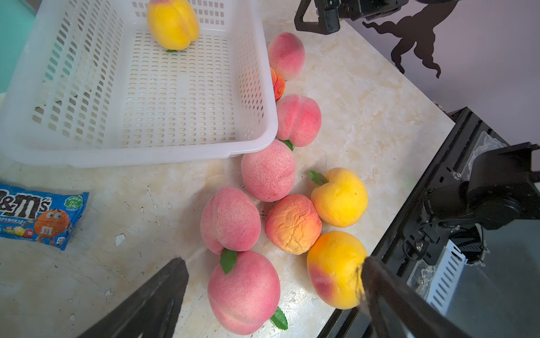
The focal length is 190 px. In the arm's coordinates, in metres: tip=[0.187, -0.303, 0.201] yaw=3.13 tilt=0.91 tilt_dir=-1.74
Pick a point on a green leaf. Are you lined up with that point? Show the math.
Green leaf: pixel (227, 262)
Going straight down, the gripper lands at: (249, 261)
Error right in the image: about -0.022 m
Error up in the image: about 0.000 m
Image right, in the arm's axes = (cos(yaw), sin(yaw)) = (cos(3.13), sin(3.13)) = (-1.000, 0.012)
Image up, in the arm's axes = (-sin(yaw), cos(yaw)) = (-0.012, -1.000)
Move = error right * image right + error up * image up = -0.022 * (-1.000, 0.012) + 0.000 * (-0.012, -1.000) = (0.022, 0.000) m
Goal = tip + move = (0.187, -0.303) + (0.022, 0.000) = (0.209, -0.303) m
Length of the move = sqrt(0.022^2 + 0.000^2) = 0.022 m
Lined up (within 0.02 m)? 0.022 >= 0.02, so no
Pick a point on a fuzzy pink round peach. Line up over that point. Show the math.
Fuzzy pink round peach: pixel (231, 218)
Going straight down, the gripper lands at: (249, 261)
Error right in the image: about -0.022 m
Error up in the image: about 0.041 m
Image right, in the arm's axes = (cos(yaw), sin(yaw)) = (cos(3.13), sin(3.13)) = (-1.000, 0.012)
Image up, in the arm's axes = (-sin(yaw), cos(yaw)) = (-0.012, -1.000)
Move = error right * image right + error up * image up = -0.022 * (-1.000, 0.012) + 0.041 * (-0.012, -1.000) = (0.022, -0.041) m
Goal = tip + move = (0.187, -0.303) + (0.022, -0.041) = (0.209, -0.344) m
Length of the move = sqrt(0.022^2 + (-0.041)^2) = 0.047 m
Lined up before the move (within 0.02 m)? 0.047 >= 0.02, so no
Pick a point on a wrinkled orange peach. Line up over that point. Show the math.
Wrinkled orange peach: pixel (293, 226)
Going straight down, the gripper lands at: (249, 261)
Error right in the image: about 0.053 m
Error up in the image: about 0.037 m
Image right, in the arm's axes = (cos(yaw), sin(yaw)) = (cos(3.13), sin(3.13)) = (-1.000, 0.012)
Image up, in the arm's axes = (-sin(yaw), cos(yaw)) = (-0.012, -1.000)
Move = error right * image right + error up * image up = 0.053 * (-1.000, 0.012) + 0.037 * (-0.012, -1.000) = (-0.053, -0.036) m
Goal = tip + move = (0.187, -0.303) + (-0.053, -0.036) = (0.134, -0.339) m
Length of the move = sqrt((-0.053)^2 + (-0.036)^2) = 0.064 m
Lined up before the move (within 0.02 m)? 0.064 >= 0.02, so no
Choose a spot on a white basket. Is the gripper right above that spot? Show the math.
White basket: pixel (107, 101)
Going straight down, the gripper lands at: (249, 261)
Error right in the image: about -0.218 m
Error up in the image: about 0.203 m
Image right, in the arm's axes = (cos(yaw), sin(yaw)) = (cos(3.13), sin(3.13)) = (-1.000, 0.012)
Image up, in the arm's axes = (-sin(yaw), cos(yaw)) = (-0.012, -1.000)
Move = error right * image right + error up * image up = -0.218 * (-1.000, 0.012) + 0.203 * (-0.012, -1.000) = (0.216, -0.206) m
Goal = tip + move = (0.187, -0.303) + (0.216, -0.206) = (0.403, -0.509) m
Length of the move = sqrt(0.216^2 + (-0.206)^2) = 0.298 m
Lined up (within 0.02 m)? 0.298 >= 0.02, so no
